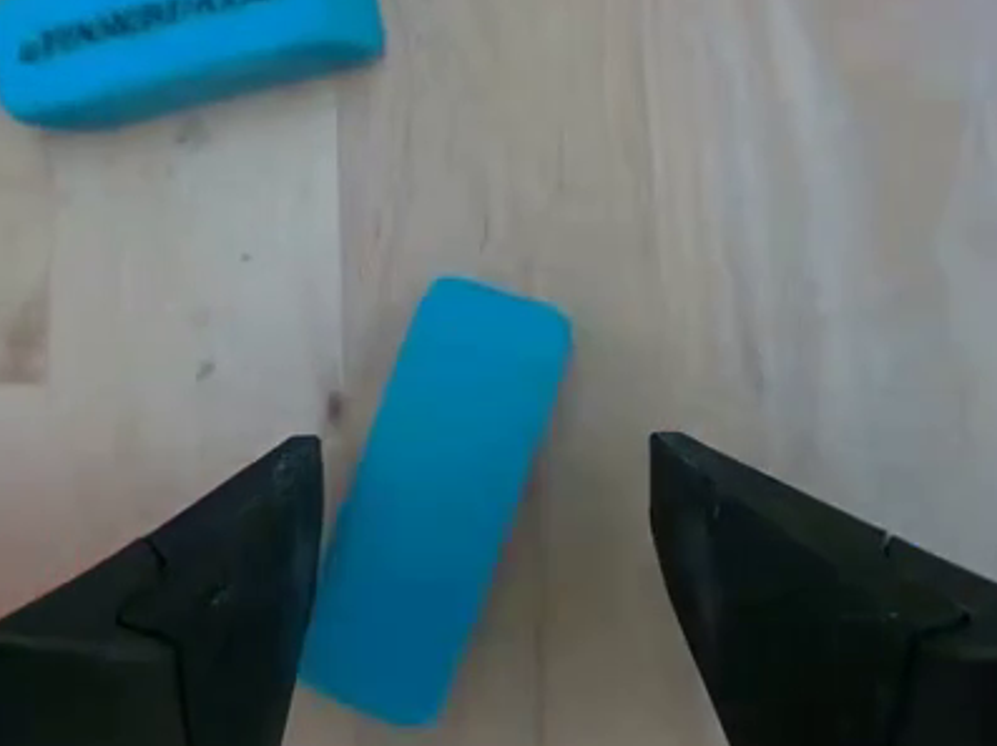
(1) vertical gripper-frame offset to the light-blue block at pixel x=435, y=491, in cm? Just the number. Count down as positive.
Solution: 0.4
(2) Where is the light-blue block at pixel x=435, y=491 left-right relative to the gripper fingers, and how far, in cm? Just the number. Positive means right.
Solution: -0.6
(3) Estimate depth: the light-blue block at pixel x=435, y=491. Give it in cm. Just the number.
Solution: 11.0
